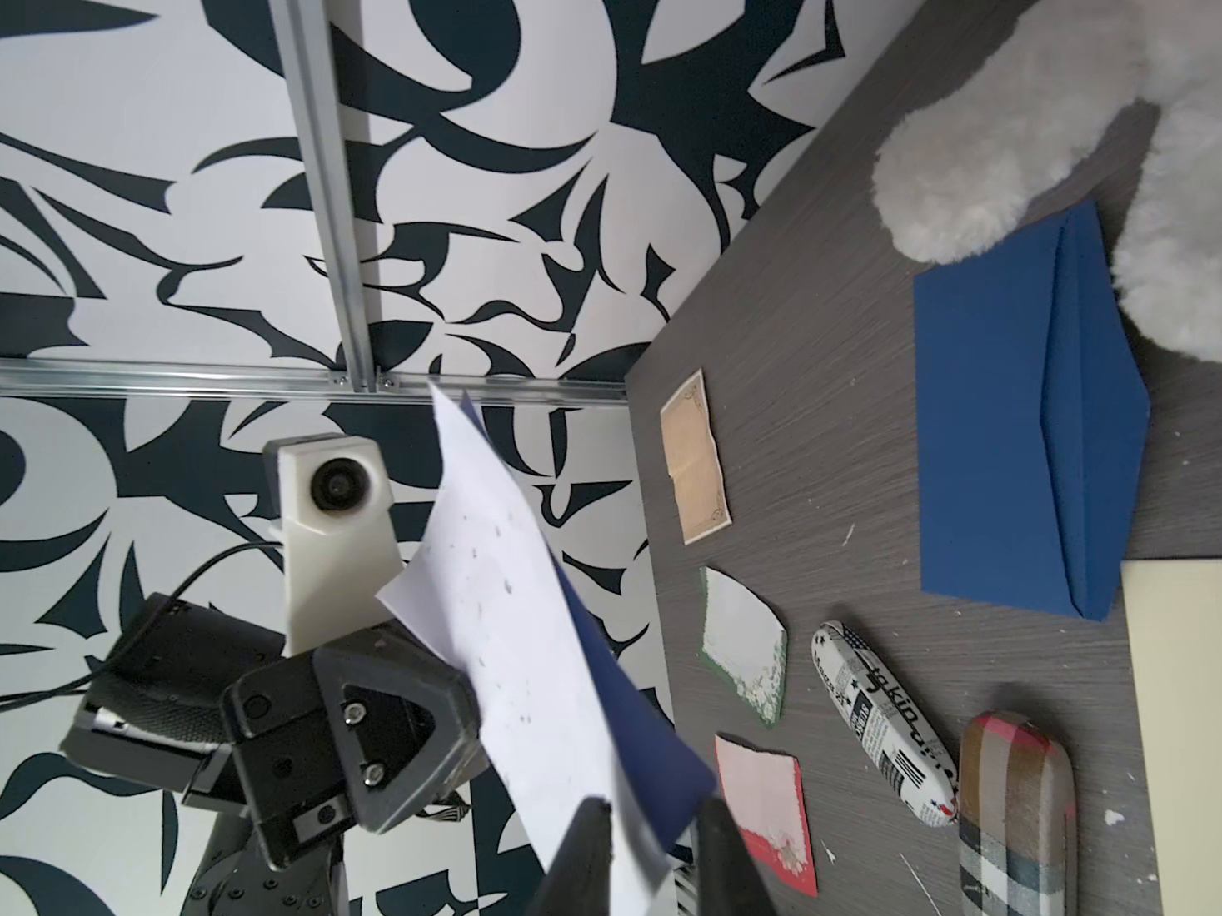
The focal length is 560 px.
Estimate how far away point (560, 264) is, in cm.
66.1
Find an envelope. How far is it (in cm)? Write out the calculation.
Location: (1028, 383)
Edges: (917, 414), (1148, 409)
Size in the image = √((1148 - 917)² + (414 - 409)²) = 231 px
Real size ≈ 14.8 cm
Depth = focal length · real size / size in the image = 560 · 14.8 / 231 = 35.9 cm
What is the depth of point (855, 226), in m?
0.473
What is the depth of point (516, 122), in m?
0.484
